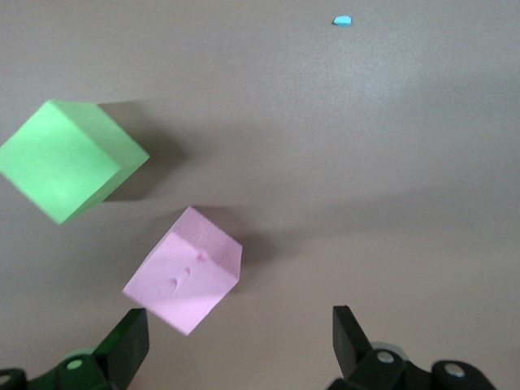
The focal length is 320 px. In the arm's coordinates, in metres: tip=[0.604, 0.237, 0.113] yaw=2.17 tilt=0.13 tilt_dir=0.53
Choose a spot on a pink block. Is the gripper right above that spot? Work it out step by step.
Pink block: pixel (188, 272)
Spot straight below the gripper: (249, 230)
Offset right in the image ≈ -0.042 m
Offset up in the image ≈ -0.010 m
Image right, in the arm's axes = (cos(yaw), sin(yaw)) = (cos(2.17), sin(2.17)) = (-0.564, 0.826)
Image up, in the arm's axes = (-sin(yaw), cos(yaw)) = (-0.826, -0.564)
Move = offset right × image right + offset up × image up = -0.042 × (-0.564, 0.826) + (-0.010) × (-0.826, -0.564) = (0.032, -0.029) m
New position = tip + move = (0.604, 0.237) + (0.032, -0.029) = (0.636, 0.208) m
Distance to move = √(0.032² + (-0.029)²) = 0.043 m
Lined up (within 0.02 m)? 0.043 ≥ 0.02, so no
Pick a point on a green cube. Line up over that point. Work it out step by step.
Green cube: pixel (69, 156)
Spot straight below the gripper: (249, 230)
Offset right in the image ≈ -0.111 m
Offset up in the image ≈ 0.076 m
Image right, in the arm's axes = (cos(yaw), sin(yaw)) = (cos(2.17), sin(2.17)) = (-0.564, 0.826)
Image up, in the arm's axes = (-sin(yaw), cos(yaw)) = (-0.826, -0.564)
Move = offset right × image right + offset up × image up = -0.111 × (-0.564, 0.826) + 0.076 × (-0.826, -0.564) = (0.000, -0.135) m
New position = tip + move = (0.604, 0.237) + (0.000, -0.135) = (0.604, 0.102) m
Distance to move = √(0.000² + (-0.135)²) = 0.135 m
Already lined up (within 0.02 m)? 0.135 ≥ 0.02, so no
